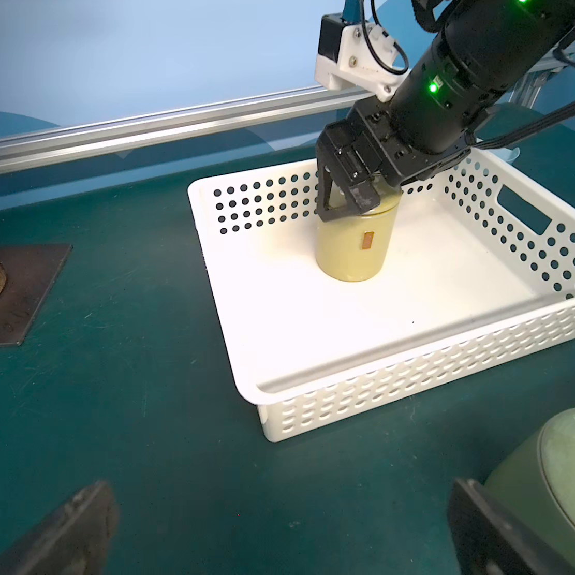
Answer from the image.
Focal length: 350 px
- How far must the fingertips go to be at the white basket @ (435, 378) (cm)?
= 21.8
- Estimate the distance from the fingertips to the tea canister @ (353, 249). Measure in cm.
= 26.9
